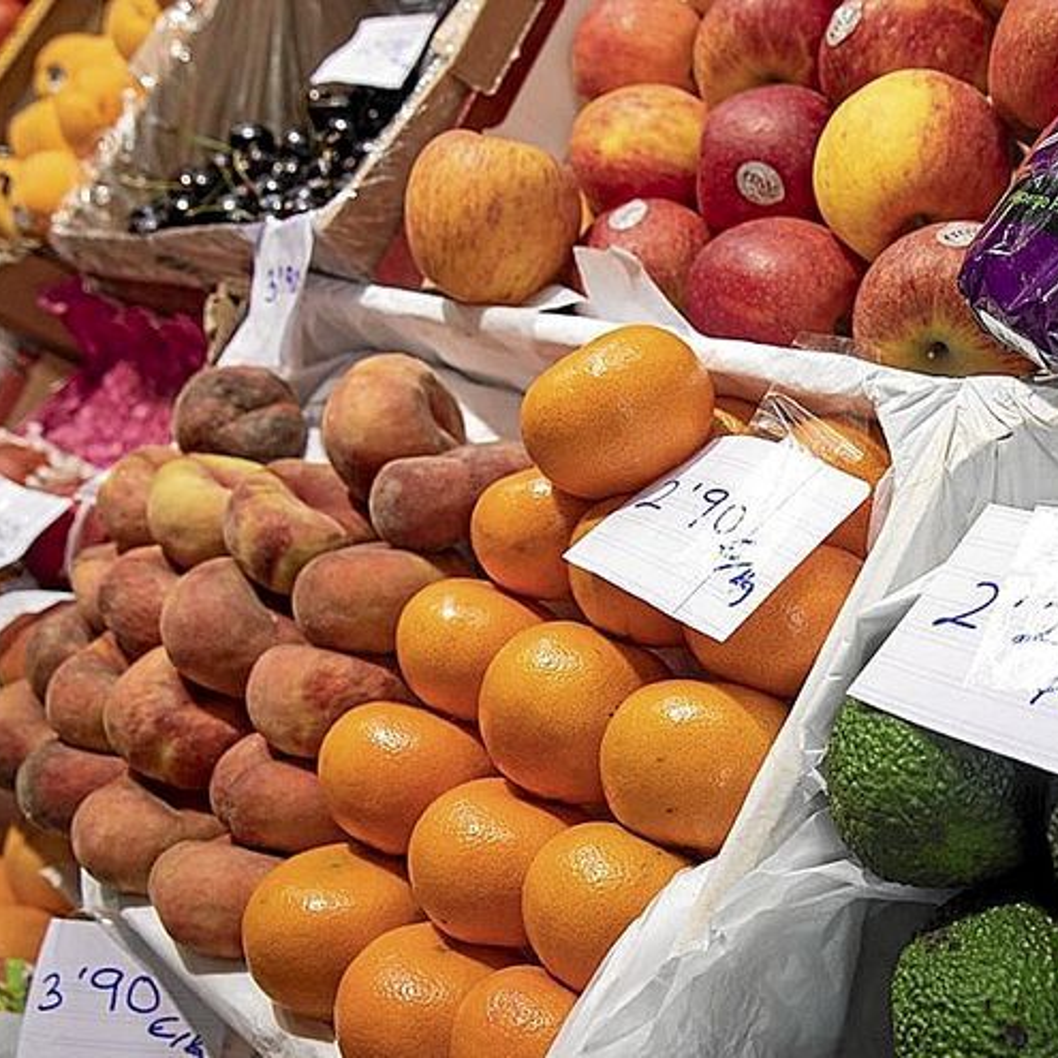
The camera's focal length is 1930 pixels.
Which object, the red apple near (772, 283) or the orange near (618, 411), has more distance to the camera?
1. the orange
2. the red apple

2

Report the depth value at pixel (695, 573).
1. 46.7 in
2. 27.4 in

2

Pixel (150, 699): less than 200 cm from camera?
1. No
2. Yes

2

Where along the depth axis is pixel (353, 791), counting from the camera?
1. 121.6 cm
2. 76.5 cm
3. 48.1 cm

2

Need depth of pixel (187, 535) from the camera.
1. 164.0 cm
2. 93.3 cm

2

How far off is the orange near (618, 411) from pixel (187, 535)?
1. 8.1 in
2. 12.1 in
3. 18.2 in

2

